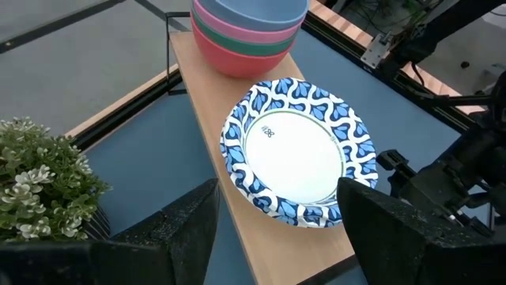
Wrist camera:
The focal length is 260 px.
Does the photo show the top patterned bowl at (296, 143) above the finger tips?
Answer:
Yes.
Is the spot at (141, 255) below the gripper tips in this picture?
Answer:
Yes.
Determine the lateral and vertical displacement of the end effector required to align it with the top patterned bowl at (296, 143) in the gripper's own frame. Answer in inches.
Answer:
To line the gripper up with the top patterned bowl at (296, 143) in its own frame, it should move 1.6 inches to the right and 2.1 inches down.
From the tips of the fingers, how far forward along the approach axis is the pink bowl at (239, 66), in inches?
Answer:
9.7 inches along the approach axis.
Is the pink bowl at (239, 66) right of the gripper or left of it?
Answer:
Should be left.
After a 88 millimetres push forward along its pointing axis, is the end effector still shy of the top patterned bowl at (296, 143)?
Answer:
Yes
